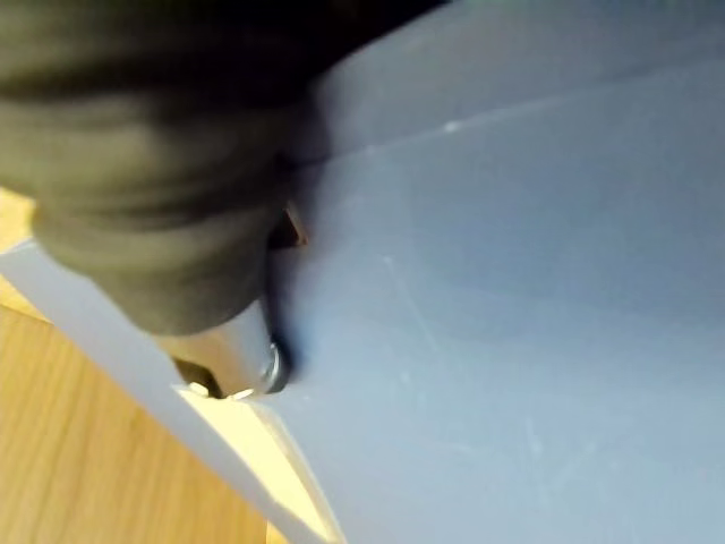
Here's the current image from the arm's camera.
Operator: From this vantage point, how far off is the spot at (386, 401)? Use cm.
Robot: 14.0
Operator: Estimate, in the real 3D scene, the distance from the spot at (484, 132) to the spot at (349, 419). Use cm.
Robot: 13.2
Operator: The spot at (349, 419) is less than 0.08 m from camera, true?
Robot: No.
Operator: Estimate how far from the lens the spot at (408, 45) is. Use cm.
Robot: 9.0
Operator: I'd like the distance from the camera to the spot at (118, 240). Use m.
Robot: 0.104
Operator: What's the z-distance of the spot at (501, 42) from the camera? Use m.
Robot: 0.081
